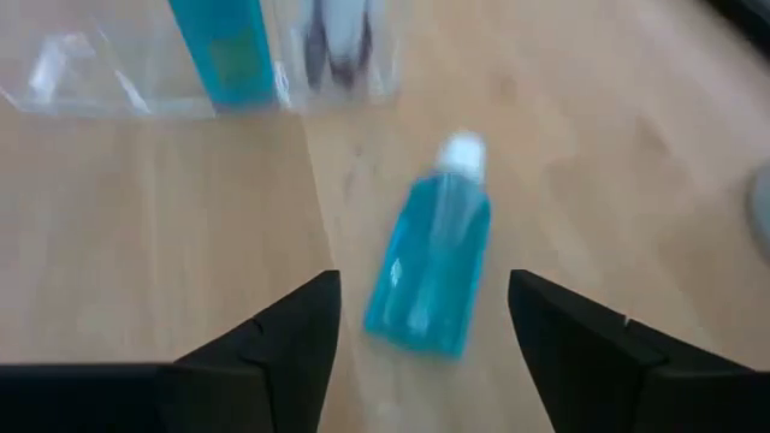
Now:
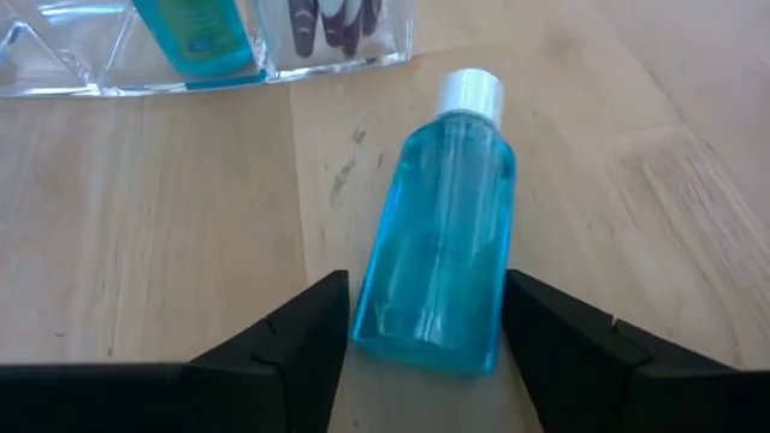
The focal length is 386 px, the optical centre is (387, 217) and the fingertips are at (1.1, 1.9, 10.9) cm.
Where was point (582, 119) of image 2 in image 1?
[520, 149]
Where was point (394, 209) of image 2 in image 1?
[398, 235]
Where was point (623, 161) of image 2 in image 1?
[546, 178]
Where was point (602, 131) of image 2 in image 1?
[532, 157]
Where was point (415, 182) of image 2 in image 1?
[415, 222]
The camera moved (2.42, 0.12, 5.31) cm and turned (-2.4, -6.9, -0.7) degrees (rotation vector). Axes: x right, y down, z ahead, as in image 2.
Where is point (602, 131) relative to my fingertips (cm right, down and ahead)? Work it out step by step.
Same point in image 1: (532, 157)
Lens distortion: small
Corrected for the turn = (532, 157) rotated by (2.4, 6.9, 0.7) degrees = (590, 139)
Shift in x = 590 - 602 = -12 px
Pixels from centre = 590 - 387 = 203 px
Depth = (focal length · move right - pixels from centre · move ahead) / shift = (386 · 2.42 - 203 · 5.31) / (-12) = (934.12 - 1077.93) / (-12) = -143.81 / (-12) = 12.0 cm
Right of the camera = (x - centre x) · depth / focal length = (602 - 387) · 12.0 / 386 = 6.7 cm
Down from the camera = (y - centre y) · depth / focal length = (131 - 217) · 12.0 / 386 = -2.7 cm
Offset = (right, down, depth) - fingertips = (6.7, -2.7, 12.0) - (1.1, 1.9, 10.9) = (5.6, -4.6, 1.1) cm
Is that point where the fingertips would close? no
